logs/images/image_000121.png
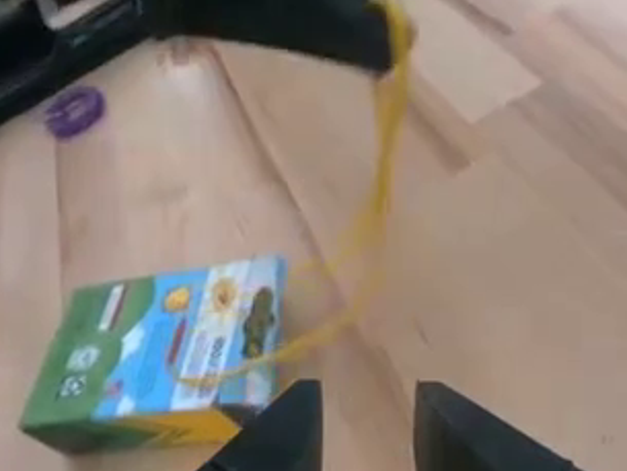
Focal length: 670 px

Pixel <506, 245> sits 26.9 cm from the camera.
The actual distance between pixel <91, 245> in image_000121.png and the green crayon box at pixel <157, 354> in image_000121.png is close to 14.7 cm.
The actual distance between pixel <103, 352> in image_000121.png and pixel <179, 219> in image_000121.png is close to 11.1 cm.
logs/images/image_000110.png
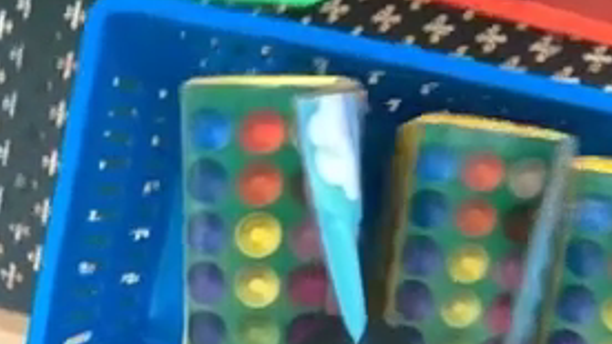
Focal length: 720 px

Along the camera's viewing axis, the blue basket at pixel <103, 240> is 19.0 cm out.
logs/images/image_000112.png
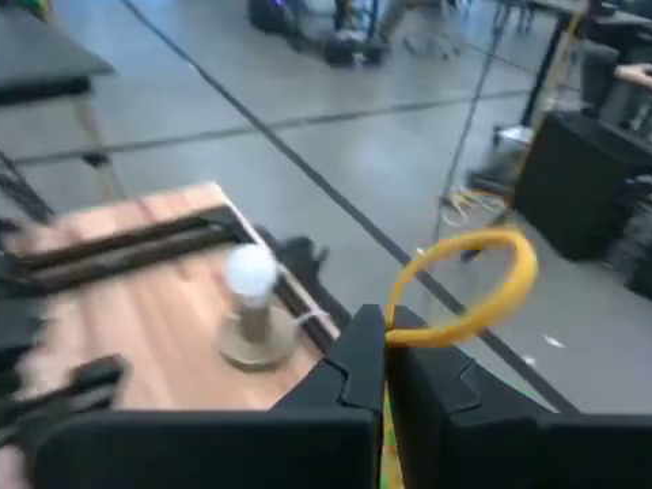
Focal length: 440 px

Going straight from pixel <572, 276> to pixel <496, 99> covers 248.9 cm.
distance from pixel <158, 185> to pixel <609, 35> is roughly 260.5 cm
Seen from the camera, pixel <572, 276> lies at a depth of 208.6 cm.
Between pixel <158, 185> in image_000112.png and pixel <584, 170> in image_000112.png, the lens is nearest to pixel <584, 170> in image_000112.png.
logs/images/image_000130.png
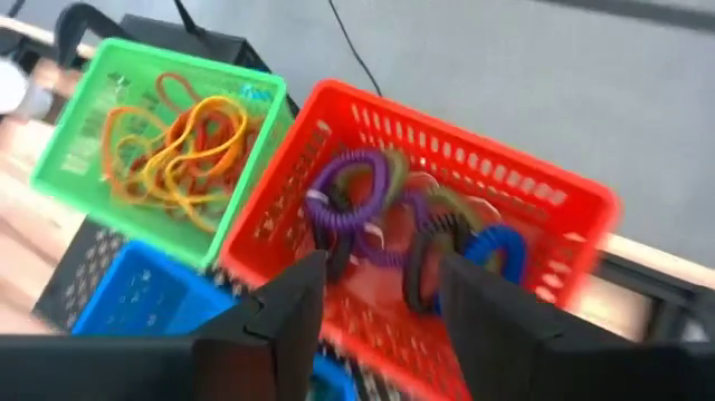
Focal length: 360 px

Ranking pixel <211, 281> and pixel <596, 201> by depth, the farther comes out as pixel <211, 281>.
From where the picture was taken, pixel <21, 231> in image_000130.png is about 48.8 cm away.
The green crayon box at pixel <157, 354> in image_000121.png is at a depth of 26.8 cm.
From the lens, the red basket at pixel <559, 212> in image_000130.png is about 18.0 cm away.
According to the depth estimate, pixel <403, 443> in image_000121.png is 22.7 cm from the camera.
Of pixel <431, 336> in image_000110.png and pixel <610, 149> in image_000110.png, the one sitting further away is pixel <610, 149> in image_000110.png.
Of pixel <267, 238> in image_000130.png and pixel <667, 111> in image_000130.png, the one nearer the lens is pixel <267, 238> in image_000130.png.
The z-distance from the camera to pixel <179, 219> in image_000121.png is 37.4 cm.
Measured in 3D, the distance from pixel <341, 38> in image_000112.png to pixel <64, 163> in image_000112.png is 284.7 cm.
